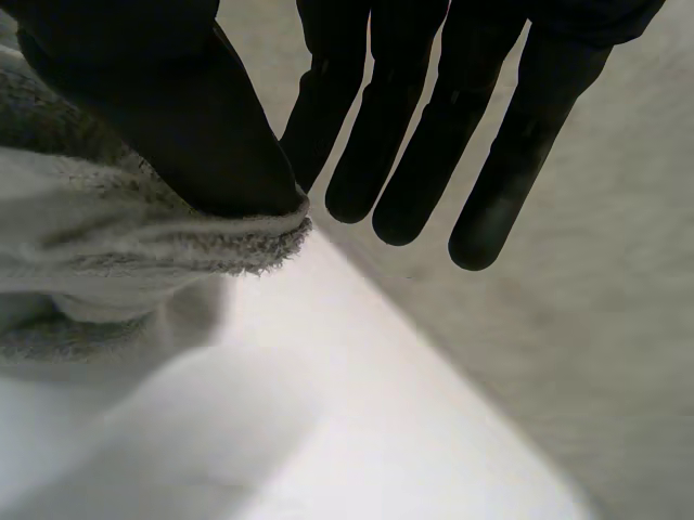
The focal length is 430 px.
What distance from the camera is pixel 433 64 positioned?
0.68 meters

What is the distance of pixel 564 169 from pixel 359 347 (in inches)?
15.84

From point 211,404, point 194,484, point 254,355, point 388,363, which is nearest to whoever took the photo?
point 194,484

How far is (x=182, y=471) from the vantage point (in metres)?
0.26

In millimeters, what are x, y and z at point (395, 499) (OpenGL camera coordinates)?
(45, -210, -365)

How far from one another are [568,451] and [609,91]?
1.790 feet

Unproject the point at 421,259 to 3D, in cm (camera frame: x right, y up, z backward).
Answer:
(13.1, -0.5, -71.8)

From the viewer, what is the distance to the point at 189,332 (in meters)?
0.34

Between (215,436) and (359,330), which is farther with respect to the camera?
(359,330)

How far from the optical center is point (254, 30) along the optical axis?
0.78 metres

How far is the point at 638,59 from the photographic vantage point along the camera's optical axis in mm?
582

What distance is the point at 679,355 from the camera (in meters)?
0.60

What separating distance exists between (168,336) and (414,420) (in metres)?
0.30

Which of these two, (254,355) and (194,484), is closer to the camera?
(194,484)

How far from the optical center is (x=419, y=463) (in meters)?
0.43

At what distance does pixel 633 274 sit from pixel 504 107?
0.31 meters

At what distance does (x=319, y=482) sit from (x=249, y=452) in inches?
2.47

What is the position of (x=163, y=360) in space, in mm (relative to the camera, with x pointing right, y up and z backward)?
(-130, -75, -308)

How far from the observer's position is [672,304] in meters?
0.60

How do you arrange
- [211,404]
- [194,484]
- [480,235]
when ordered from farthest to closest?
[211,404] → [194,484] → [480,235]

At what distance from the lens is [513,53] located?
0.64 metres

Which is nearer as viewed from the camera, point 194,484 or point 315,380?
point 194,484

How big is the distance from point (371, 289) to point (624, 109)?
456 millimetres
